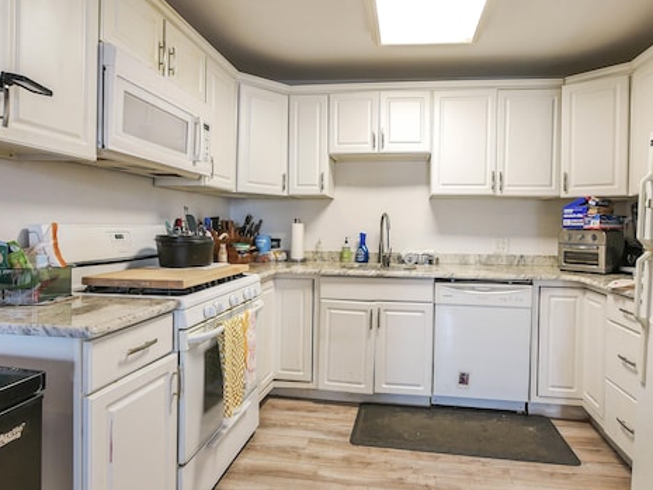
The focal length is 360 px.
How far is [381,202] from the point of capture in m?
2.95

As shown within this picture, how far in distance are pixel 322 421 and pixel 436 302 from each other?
104cm

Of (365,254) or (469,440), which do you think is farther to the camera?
(365,254)

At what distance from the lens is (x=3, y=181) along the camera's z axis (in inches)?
60.5

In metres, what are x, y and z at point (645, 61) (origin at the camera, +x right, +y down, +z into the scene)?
(1.92, -1.10, 1.93)

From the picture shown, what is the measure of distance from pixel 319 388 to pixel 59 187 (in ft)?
6.06

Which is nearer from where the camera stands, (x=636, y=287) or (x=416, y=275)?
(x=636, y=287)

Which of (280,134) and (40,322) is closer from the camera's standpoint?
(40,322)

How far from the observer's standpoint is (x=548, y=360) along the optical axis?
2.16 metres

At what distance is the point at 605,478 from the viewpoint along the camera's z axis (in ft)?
5.34

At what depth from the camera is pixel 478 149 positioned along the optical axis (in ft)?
8.18

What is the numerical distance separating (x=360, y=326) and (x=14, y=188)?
6.05 ft

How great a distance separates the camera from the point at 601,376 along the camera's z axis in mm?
1898

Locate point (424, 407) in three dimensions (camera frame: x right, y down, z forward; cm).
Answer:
(68, 110, 237)

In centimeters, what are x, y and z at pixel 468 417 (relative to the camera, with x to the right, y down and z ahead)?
(92, 111, 221)

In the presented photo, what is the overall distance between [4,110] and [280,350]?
189 cm

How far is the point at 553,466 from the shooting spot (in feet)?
5.67

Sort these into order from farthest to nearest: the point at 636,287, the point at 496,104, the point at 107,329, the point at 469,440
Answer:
1. the point at 496,104
2. the point at 469,440
3. the point at 636,287
4. the point at 107,329

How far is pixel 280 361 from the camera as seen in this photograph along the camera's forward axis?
8.41 feet

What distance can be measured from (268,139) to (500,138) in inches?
66.6

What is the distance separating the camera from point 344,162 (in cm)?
300

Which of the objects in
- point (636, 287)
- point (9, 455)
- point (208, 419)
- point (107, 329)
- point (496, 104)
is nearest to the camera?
point (9, 455)

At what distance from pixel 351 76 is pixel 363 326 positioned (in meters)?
1.96
